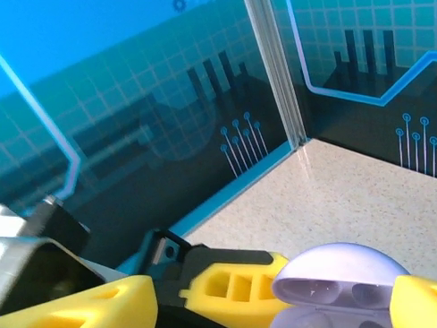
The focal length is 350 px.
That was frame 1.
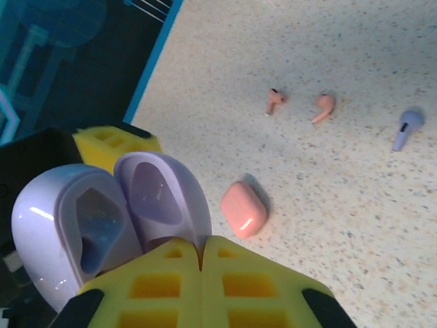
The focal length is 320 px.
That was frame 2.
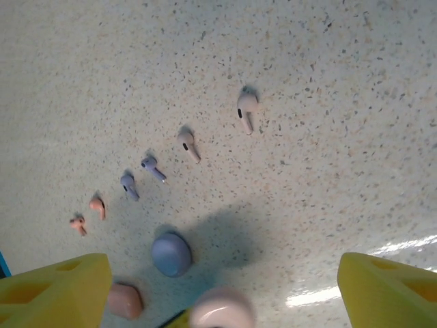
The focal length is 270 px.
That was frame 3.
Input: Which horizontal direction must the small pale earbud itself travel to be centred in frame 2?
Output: left
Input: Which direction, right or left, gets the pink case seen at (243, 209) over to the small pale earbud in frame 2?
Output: right
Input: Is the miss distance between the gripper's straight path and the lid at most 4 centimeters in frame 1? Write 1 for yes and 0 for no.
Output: 1
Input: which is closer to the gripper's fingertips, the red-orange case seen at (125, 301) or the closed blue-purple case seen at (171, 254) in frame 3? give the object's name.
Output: closed blue-purple case
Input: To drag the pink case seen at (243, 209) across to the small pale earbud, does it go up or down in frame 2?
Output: up
